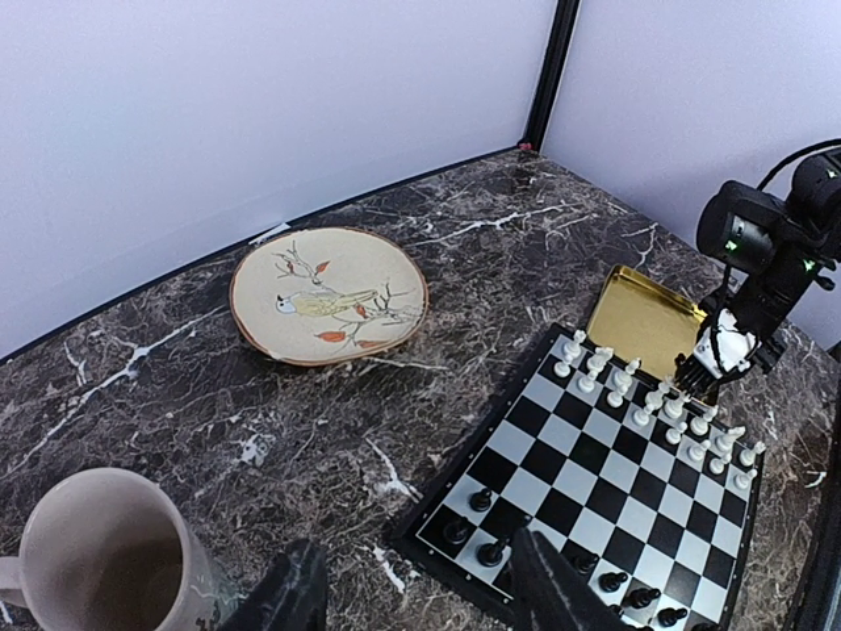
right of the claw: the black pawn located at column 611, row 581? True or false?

true

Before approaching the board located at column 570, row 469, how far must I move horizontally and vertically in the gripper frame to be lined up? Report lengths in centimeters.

right 12.8 cm / down 16.4 cm

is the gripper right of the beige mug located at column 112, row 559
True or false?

true

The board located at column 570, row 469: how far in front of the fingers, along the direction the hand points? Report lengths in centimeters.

19.7 cm

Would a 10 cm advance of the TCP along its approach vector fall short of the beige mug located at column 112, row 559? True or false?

false

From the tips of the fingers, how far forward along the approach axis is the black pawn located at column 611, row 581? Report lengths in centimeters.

10.4 cm

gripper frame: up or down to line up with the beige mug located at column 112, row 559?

down

